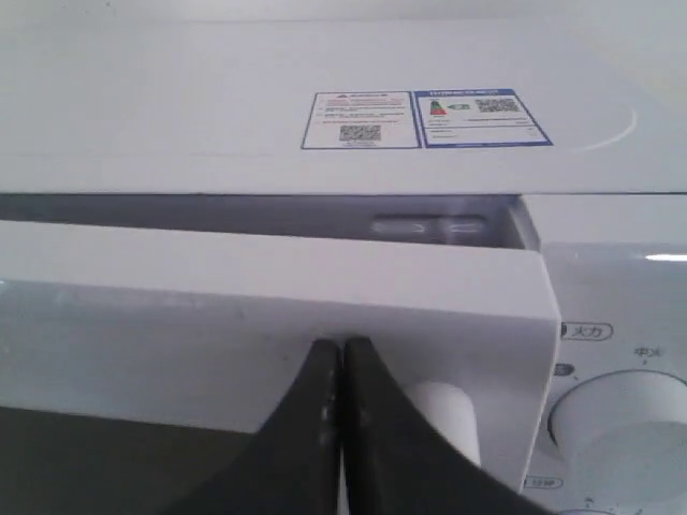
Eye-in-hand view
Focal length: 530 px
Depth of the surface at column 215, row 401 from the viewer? 135 mm
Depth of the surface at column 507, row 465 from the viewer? 136 mm
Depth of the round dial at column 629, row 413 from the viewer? 155 mm
